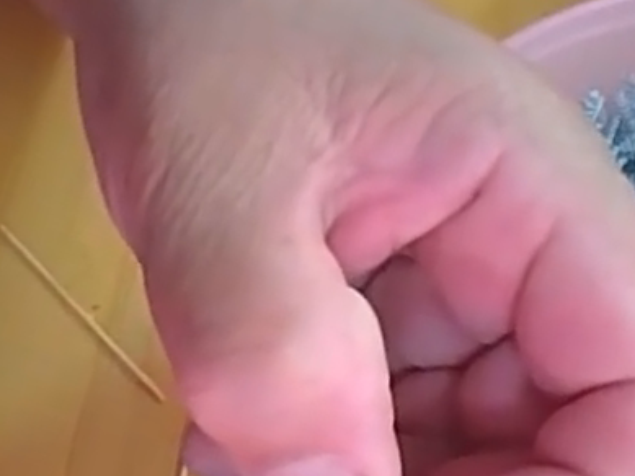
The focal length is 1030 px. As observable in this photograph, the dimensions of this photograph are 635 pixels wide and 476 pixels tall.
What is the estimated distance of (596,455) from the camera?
11.7 centimetres

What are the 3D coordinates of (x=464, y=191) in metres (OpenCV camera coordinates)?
(0.018, -0.006, 0.128)

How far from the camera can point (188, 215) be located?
0.405 ft

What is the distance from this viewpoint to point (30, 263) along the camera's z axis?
257 mm

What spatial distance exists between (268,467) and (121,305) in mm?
131

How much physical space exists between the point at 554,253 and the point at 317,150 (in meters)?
0.032

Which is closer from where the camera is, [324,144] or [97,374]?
[324,144]

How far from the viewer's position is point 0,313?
25.5 centimetres

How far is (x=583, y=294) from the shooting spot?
0.396 ft

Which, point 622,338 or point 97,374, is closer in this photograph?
point 622,338

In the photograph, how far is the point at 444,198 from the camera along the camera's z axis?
0.129 metres

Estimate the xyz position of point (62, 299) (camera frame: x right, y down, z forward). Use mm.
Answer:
(-61, 15, 251)

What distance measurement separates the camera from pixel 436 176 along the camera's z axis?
12.8cm

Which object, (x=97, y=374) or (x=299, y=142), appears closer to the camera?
(x=299, y=142)

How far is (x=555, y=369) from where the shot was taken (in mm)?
124

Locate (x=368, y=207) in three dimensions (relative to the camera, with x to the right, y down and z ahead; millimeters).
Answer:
(7, -4, 133)

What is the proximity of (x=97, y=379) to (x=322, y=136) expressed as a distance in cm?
13.3

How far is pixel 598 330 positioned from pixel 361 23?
5.3 centimetres

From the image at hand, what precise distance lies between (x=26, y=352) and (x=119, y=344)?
0.025 metres

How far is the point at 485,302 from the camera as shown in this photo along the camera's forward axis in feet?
0.437

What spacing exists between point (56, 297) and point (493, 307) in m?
0.146
